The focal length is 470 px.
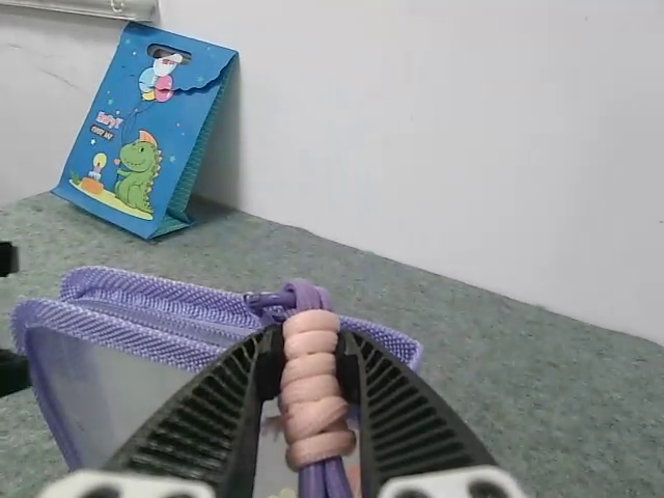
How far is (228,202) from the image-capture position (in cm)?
71.0

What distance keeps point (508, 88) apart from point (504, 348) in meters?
0.262

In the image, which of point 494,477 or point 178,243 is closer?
point 494,477

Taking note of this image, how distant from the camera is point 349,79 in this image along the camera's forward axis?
1.789 feet

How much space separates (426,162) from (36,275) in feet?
1.482

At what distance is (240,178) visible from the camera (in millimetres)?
682

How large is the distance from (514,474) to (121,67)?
0.677 metres

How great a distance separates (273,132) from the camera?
0.623 m

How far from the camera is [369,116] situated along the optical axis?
55.2 cm

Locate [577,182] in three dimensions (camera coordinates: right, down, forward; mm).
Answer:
(239, -69, 478)

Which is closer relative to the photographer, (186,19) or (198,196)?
(186,19)

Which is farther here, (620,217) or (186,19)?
(186,19)

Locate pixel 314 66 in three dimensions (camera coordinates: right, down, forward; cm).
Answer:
(-3.3, -21.8, 55.9)

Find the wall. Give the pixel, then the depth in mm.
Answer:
(467, 136), 509 mm

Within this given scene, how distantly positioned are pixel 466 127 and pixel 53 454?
471 millimetres

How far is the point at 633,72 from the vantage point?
0.420 meters

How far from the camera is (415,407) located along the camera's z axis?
3.74 inches

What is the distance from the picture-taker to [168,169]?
1.964 ft
